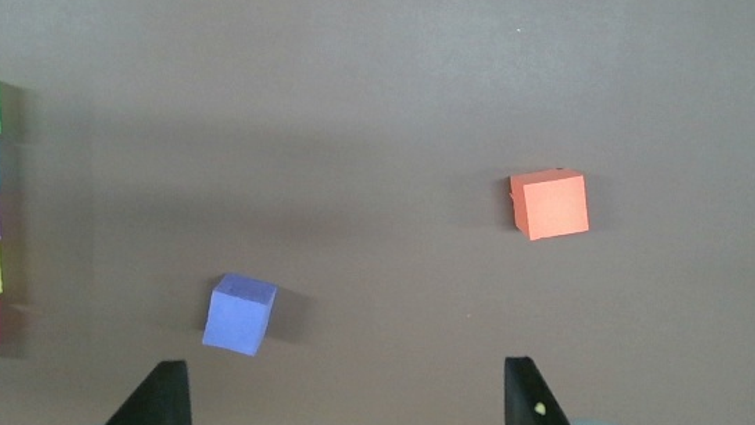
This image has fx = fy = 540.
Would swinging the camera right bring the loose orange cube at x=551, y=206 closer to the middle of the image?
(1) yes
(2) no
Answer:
1
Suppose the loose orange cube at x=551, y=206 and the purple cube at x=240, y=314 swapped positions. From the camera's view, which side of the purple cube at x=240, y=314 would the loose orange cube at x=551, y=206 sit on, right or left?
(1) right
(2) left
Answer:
2
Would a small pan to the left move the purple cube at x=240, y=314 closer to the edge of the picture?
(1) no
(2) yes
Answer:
1
